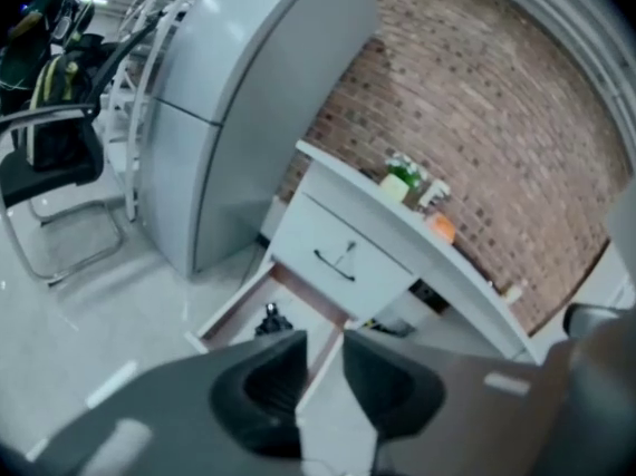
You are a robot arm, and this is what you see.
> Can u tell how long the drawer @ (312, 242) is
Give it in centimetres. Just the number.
31.4
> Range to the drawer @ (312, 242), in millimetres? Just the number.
376
